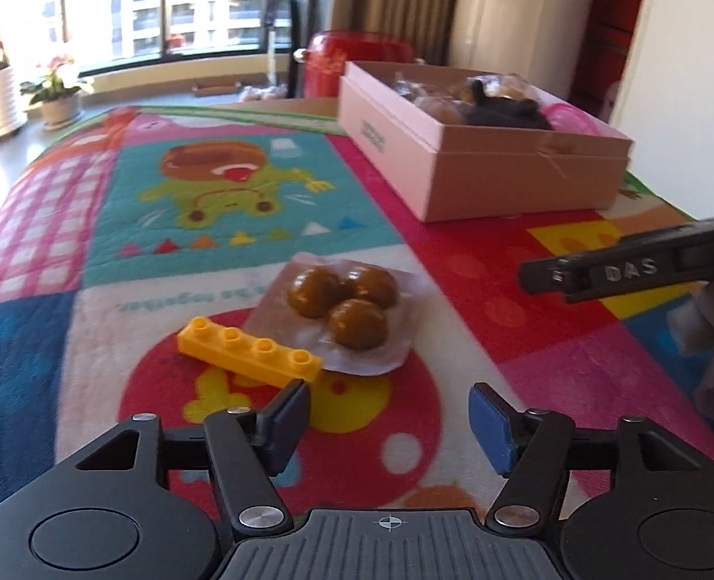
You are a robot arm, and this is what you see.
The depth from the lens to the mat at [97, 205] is 0.274 m.
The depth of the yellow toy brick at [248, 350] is 0.176 m.
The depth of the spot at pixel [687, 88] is 0.577 m.
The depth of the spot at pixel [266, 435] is 0.096 m.
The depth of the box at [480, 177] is 0.277 m.
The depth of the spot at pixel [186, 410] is 0.163 m.
